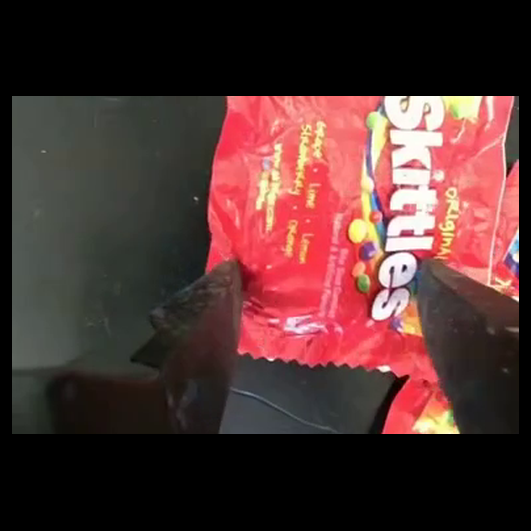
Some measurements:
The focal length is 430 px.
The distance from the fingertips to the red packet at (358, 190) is 1 in.
